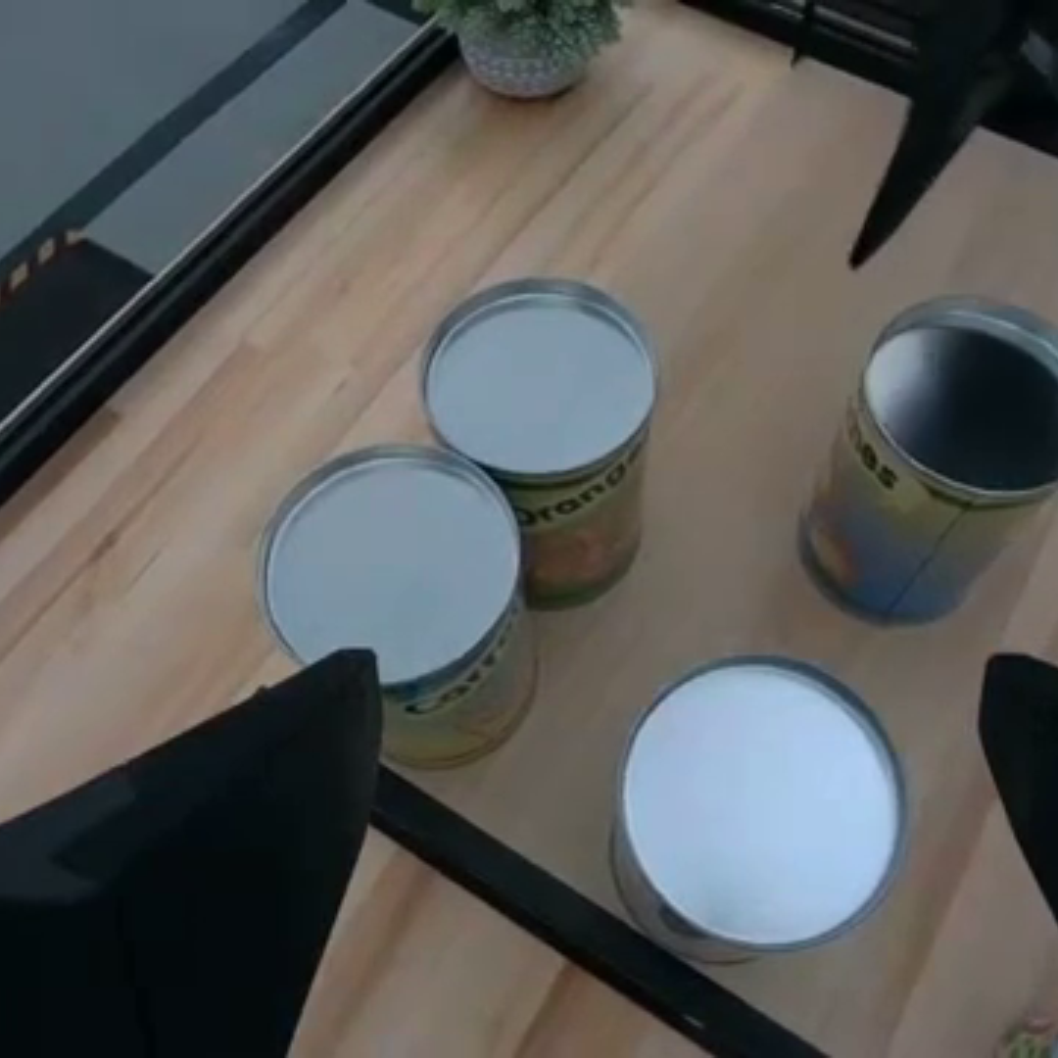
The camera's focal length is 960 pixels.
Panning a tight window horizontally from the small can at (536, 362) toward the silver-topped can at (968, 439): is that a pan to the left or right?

right

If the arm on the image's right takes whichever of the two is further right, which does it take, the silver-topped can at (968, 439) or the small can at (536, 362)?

the silver-topped can

